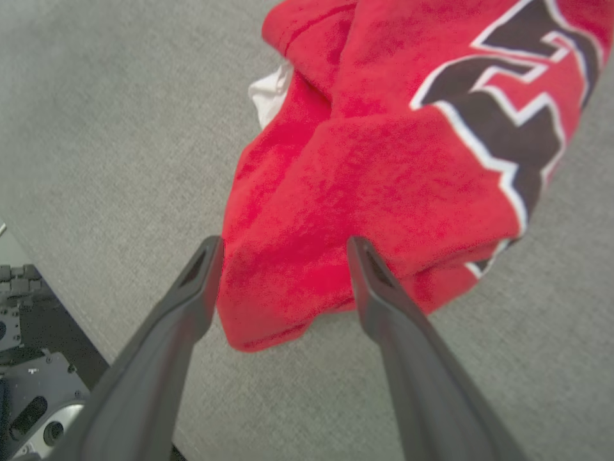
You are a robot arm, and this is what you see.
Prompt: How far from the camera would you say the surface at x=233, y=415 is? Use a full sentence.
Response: Seen from the camera, the surface at x=233, y=415 lies at a depth of 0.153m.

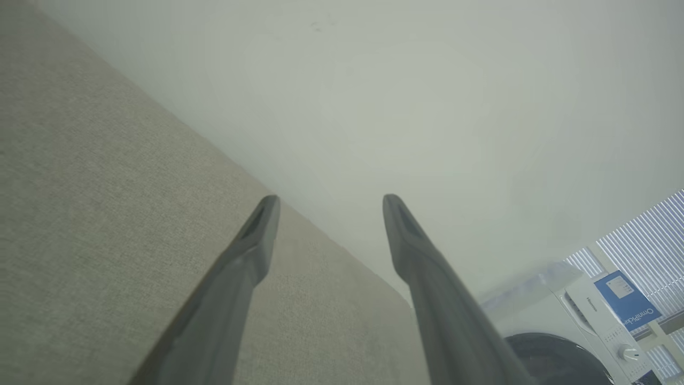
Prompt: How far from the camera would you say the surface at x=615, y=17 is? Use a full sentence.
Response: Seen from the camera, the surface at x=615, y=17 lies at a depth of 0.594m.

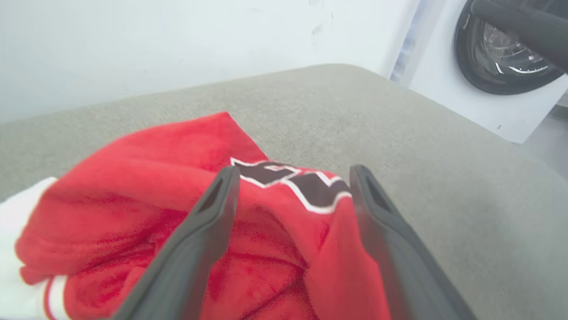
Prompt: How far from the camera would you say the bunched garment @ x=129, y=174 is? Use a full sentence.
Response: Seen from the camera, the bunched garment @ x=129, y=174 lies at a depth of 0.145m.

